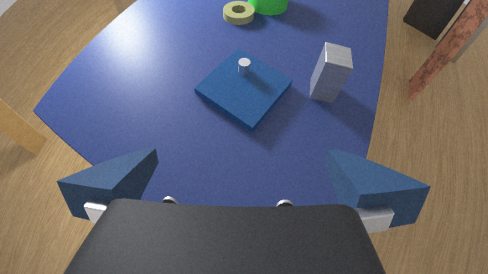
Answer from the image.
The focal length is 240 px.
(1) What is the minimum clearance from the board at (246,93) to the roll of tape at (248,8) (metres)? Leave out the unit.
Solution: 0.092
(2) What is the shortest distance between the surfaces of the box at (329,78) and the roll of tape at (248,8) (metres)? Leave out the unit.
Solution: 0.194
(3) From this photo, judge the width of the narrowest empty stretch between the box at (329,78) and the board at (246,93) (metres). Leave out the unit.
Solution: 0.035
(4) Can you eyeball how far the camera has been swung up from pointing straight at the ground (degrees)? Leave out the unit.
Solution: 25
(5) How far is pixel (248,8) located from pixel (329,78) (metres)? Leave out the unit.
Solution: 0.266
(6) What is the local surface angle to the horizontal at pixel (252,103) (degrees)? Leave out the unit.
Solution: 0
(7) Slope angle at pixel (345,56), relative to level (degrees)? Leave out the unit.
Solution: 0
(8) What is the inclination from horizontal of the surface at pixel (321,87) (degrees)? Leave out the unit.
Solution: 90
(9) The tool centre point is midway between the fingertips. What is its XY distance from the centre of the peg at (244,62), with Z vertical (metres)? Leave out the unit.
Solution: 0.233
